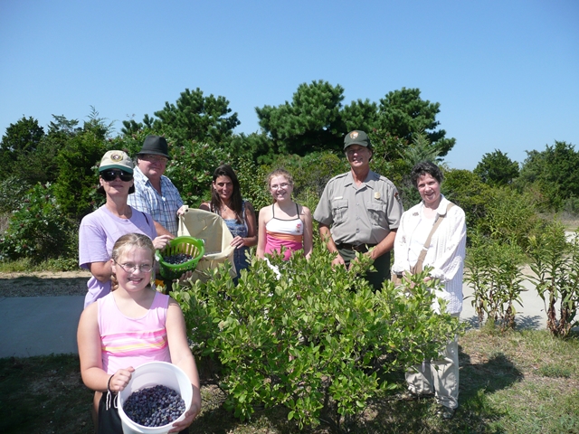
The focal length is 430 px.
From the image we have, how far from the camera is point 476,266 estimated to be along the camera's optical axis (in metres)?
4.87

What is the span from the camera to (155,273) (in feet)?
8.25

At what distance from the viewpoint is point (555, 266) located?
4520mm

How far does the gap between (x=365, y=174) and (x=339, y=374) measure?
6.95 ft

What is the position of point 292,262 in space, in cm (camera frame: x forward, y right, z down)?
(296, 2, 31)

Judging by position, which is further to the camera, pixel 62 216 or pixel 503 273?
pixel 62 216

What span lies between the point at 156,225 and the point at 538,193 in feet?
56.8

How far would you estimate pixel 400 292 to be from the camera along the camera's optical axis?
2719 millimetres

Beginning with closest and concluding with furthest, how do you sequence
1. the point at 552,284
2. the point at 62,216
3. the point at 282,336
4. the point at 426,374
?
1. the point at 282,336
2. the point at 426,374
3. the point at 552,284
4. the point at 62,216

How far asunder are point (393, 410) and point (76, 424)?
2.33 meters

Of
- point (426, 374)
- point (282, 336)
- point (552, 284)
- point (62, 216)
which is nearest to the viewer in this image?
point (282, 336)

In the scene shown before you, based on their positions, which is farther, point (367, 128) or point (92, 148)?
point (367, 128)

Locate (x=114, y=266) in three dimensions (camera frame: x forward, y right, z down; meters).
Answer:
(2.14, -0.86, 0.24)

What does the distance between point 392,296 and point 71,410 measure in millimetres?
2601

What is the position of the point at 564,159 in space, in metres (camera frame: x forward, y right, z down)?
(31.36, 19.90, -4.15)

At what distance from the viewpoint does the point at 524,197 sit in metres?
10.3

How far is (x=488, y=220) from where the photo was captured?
1010cm

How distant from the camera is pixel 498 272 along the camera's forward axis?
4.80 meters

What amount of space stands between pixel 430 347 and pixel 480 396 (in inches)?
58.0

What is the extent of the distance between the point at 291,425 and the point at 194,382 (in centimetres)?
132

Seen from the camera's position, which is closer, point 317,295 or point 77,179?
point 317,295

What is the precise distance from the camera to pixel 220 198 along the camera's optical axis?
405cm

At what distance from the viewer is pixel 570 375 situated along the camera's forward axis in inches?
153
